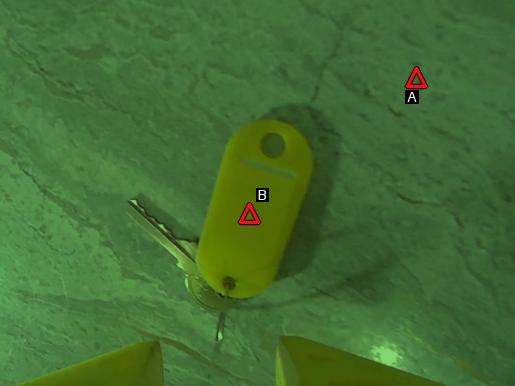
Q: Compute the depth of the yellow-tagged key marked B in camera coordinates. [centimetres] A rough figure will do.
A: 10 cm
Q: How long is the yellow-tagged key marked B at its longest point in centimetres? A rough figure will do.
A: 5 cm
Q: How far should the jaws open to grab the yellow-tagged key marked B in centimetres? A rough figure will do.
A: 2 cm
